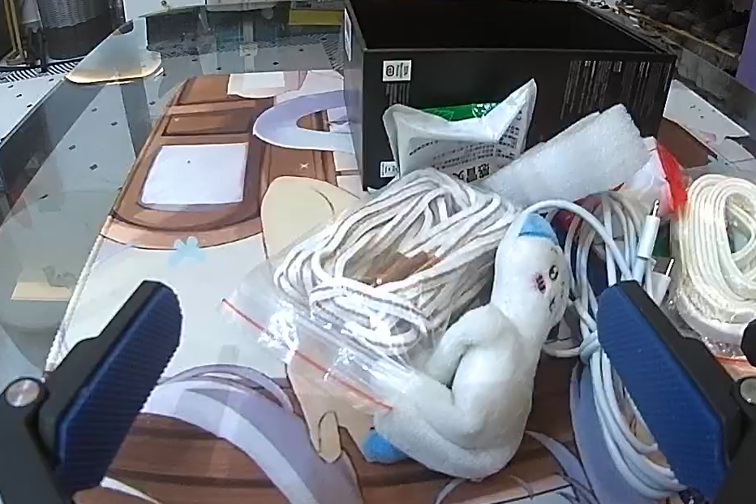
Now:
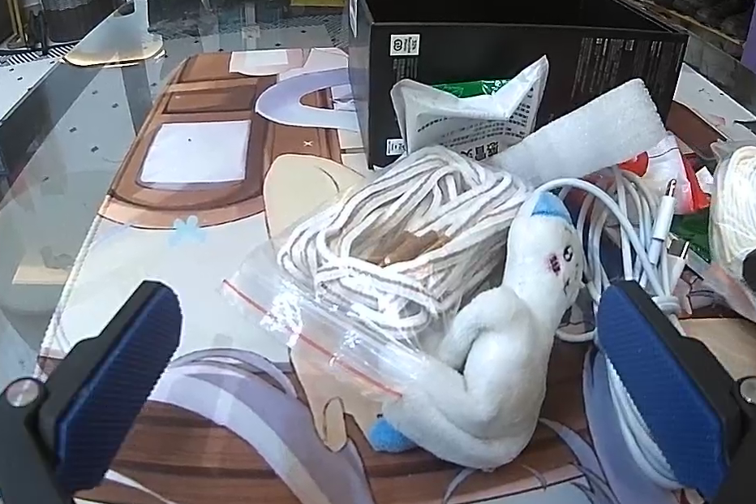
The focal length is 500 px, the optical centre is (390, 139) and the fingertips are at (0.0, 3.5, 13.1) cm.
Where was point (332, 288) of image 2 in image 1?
[326, 307]
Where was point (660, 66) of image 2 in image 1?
[648, 87]
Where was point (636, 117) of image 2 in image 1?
[620, 143]
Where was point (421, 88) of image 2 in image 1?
[412, 113]
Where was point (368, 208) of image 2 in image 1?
[361, 230]
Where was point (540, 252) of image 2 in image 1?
[526, 272]
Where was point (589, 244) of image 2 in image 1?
[577, 262]
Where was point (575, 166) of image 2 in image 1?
[561, 190]
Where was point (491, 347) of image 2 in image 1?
[478, 362]
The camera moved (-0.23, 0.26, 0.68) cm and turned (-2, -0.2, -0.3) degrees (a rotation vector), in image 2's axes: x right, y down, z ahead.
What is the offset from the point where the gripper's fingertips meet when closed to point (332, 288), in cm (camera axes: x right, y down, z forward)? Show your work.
Match in image 1: (326, 307)
Lens distortion: small
Without the rotation = (326, 307) rotated by (2, 0.2, 0.3) degrees = (328, 287)
Disparity in x = 328 - 332 = -4 px, too small to triangulate
Depth by eye ≈ 14.4 cm
Right of the camera ≈ -1.8 cm
Down from the camera ≈ 4.4 cm
From the fingertips = (right, down, depth) - fingertips = (-1.8, 4.4, 14.4) - (0.0, 3.5, 13.1) = (-1.8, 0.9, 1.3) cm
Is that point where the fingertips would close? maybe
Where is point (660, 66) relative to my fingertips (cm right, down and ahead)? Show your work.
Match in image 1: (648, 87)
Lens distortion: too large to triangulate
Depth by eye ≈ 24.2 cm
Right of the camera ≈ 14.7 cm
Down from the camera ≈ -4.0 cm
From the fingertips = (right, down, depth) - fingertips = (14.7, -4.0, 24.2) - (0.0, 3.5, 13.1) = (14.7, -7.5, 11.1) cm
Is that point where the fingertips would close? no
